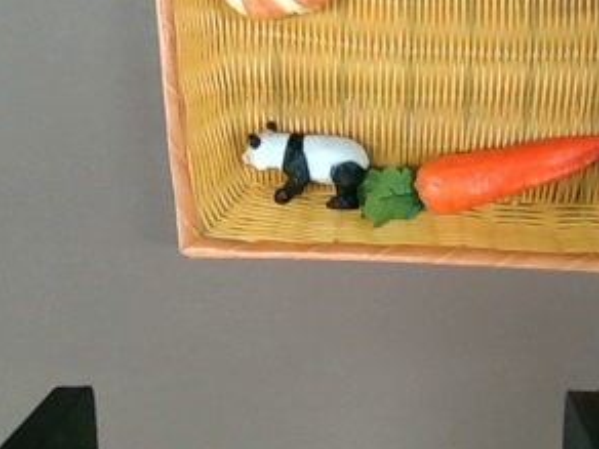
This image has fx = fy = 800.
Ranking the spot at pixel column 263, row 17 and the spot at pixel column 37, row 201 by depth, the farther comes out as the spot at pixel column 37, row 201.
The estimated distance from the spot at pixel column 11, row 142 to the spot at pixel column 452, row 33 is 349 mm.
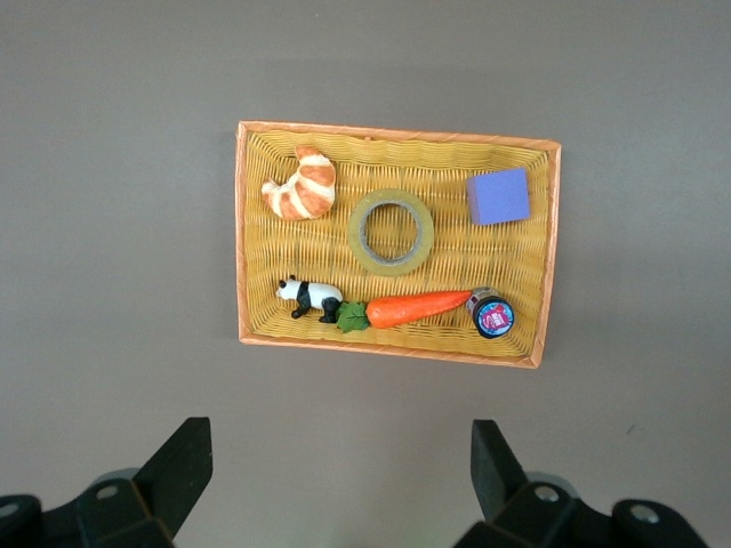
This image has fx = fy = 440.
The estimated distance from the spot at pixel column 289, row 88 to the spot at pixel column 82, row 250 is 381 mm.
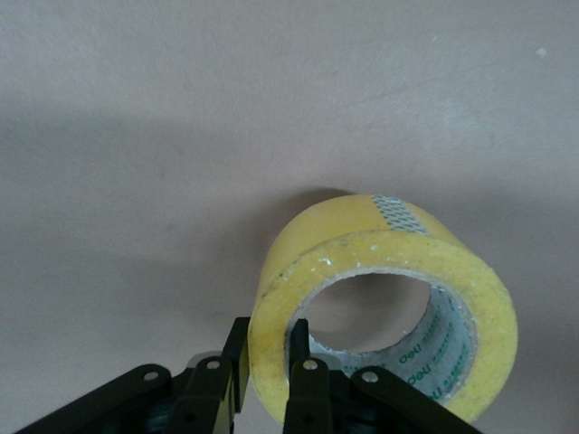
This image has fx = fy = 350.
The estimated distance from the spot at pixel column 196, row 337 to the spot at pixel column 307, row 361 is 116 mm.
